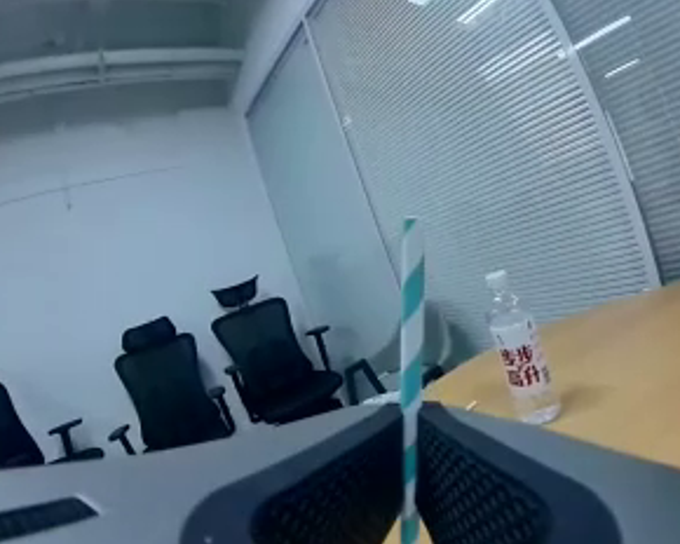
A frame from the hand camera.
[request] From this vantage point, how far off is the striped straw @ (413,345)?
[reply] 10 centimeters
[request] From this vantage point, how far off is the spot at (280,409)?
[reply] 194 centimeters
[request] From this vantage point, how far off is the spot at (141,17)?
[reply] 229 centimeters
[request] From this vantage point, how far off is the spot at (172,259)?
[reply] 249 centimeters
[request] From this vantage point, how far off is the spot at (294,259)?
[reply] 264 centimeters
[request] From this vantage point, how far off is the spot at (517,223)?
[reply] 108 centimeters
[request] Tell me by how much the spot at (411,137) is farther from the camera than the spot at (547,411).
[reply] 92 centimeters
